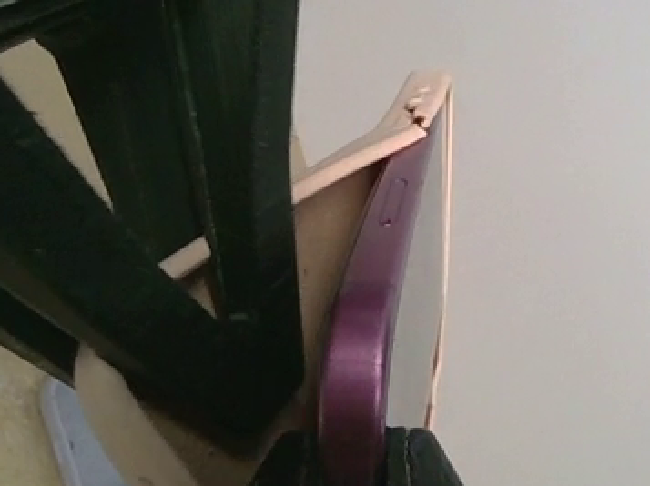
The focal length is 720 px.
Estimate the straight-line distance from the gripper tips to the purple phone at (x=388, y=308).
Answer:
It measures 2.5 cm.
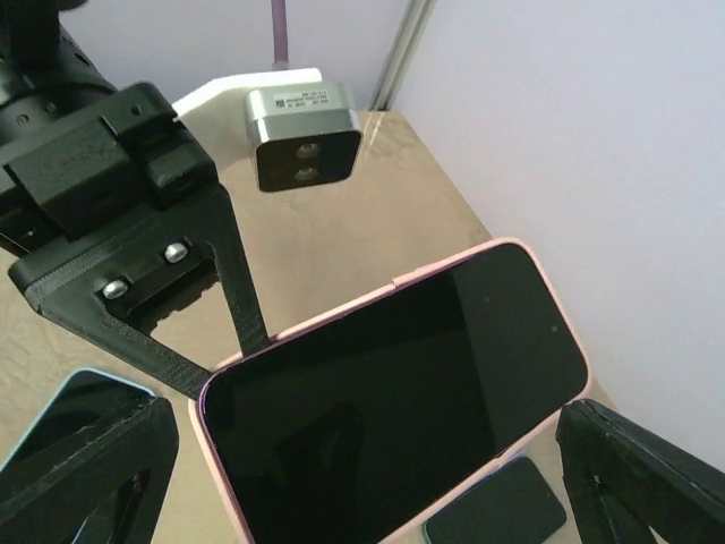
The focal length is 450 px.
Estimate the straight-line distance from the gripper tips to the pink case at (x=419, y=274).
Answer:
It measures 8.6 cm.
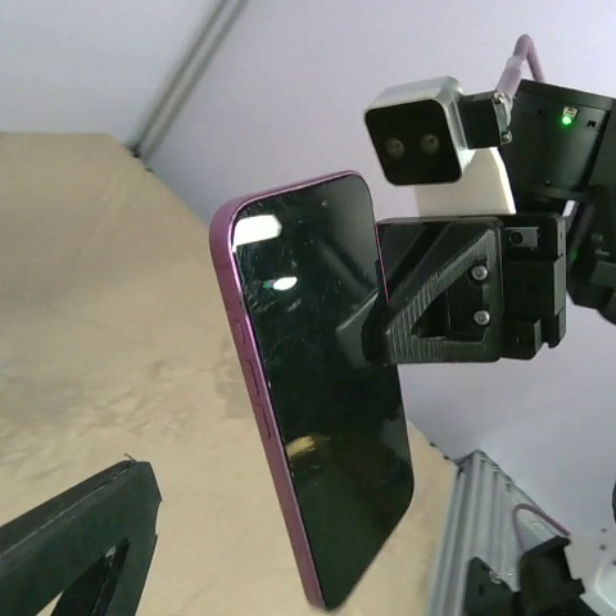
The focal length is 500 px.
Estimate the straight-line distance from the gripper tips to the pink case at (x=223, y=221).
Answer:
It measures 7.7 cm.
